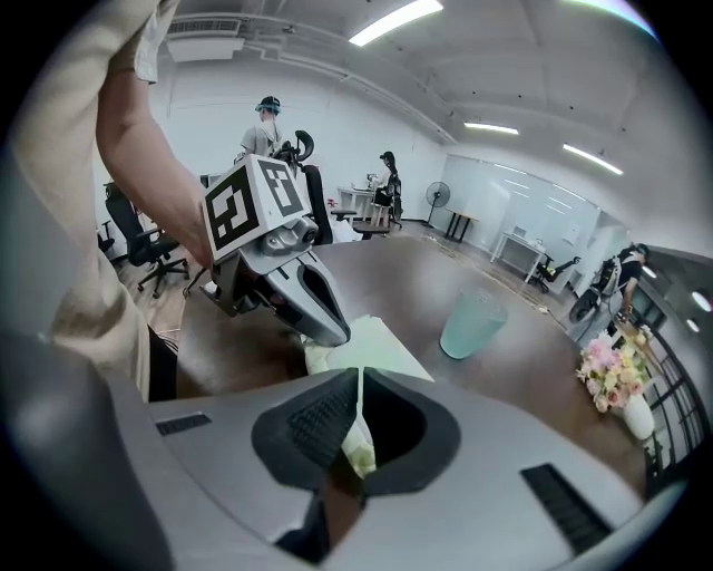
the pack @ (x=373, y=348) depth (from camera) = 178mm.
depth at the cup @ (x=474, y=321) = 196mm.
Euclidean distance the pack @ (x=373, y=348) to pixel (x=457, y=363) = 157mm.
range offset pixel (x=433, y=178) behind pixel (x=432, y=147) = 667mm.
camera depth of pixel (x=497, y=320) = 180mm.
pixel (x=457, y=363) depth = 231mm.
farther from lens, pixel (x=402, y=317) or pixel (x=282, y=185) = Pixel (x=402, y=317).
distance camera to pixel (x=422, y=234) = 4012mm.
